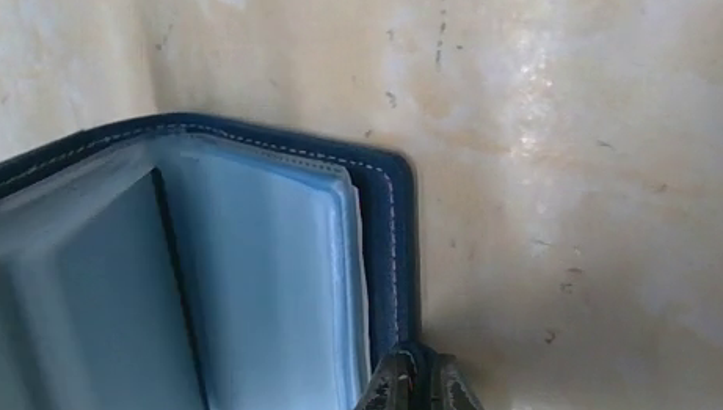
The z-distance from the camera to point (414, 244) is 14.2 centimetres.
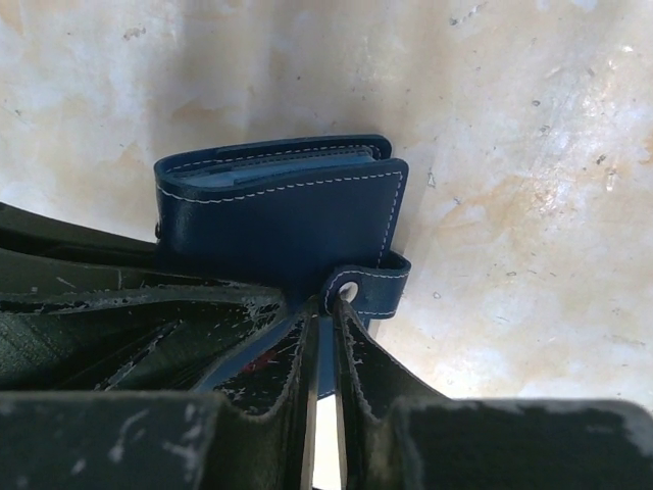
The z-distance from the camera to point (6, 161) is 18.5 centimetres.
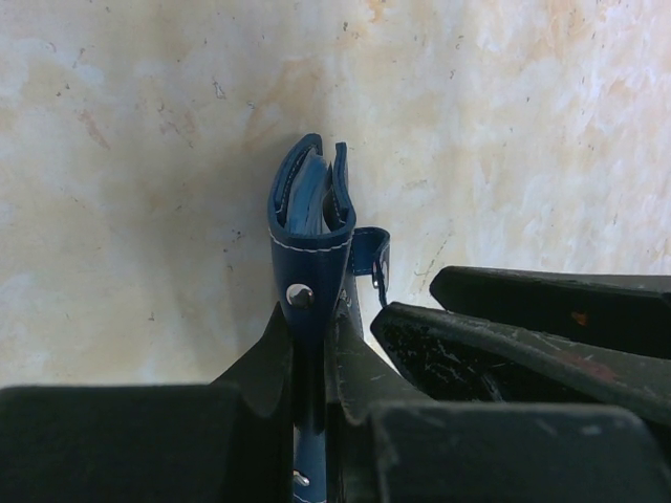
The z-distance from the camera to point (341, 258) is 10.5 centimetres.
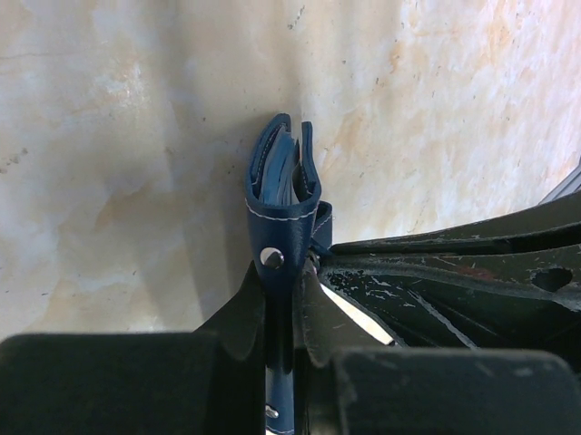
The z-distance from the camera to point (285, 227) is 10.0 centimetres.
